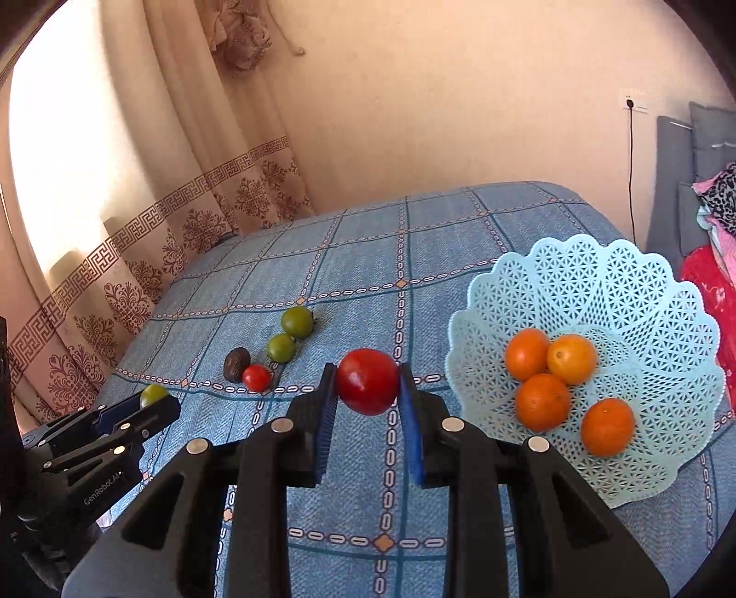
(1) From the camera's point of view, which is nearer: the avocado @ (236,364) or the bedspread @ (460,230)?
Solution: The avocado
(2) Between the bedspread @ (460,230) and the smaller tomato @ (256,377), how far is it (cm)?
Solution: 31.7 cm
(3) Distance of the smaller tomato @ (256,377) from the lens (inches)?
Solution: 9.8 in
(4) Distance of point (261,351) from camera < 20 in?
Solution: Yes
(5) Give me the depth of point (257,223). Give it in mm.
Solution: 844 mm
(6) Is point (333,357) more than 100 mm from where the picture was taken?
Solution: Yes
